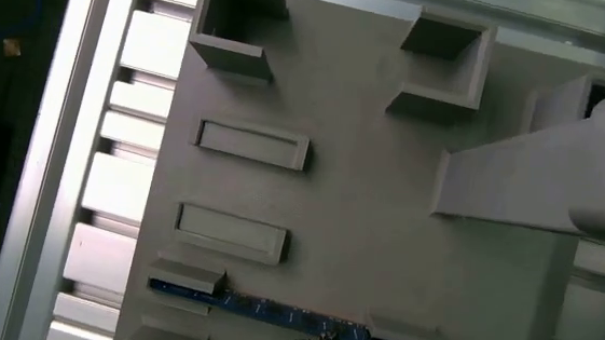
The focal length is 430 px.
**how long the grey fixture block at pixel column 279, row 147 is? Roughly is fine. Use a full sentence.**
Measured end to end, the grey fixture block at pixel column 279, row 147 is approximately 6 cm.

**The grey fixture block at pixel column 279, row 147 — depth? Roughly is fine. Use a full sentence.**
The camera is separated from the grey fixture block at pixel column 279, row 147 by 21 cm.

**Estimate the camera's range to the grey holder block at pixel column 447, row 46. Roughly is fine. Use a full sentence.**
From where the picture was taken, the grey holder block at pixel column 447, row 46 is about 20 cm away.

